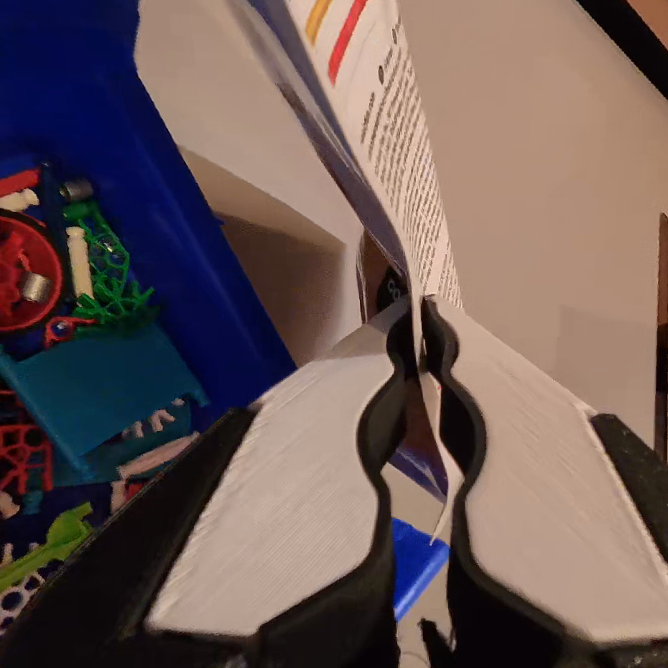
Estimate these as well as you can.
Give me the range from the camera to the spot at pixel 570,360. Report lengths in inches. 16.2 inches
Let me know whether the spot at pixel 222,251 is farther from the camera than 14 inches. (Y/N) N
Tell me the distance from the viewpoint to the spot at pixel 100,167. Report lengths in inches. 9.7 inches
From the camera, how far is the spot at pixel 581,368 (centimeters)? 41.8 centimeters
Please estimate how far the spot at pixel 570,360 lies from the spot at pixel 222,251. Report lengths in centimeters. 28.9 centimeters
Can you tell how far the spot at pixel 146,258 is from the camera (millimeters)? 255 millimeters
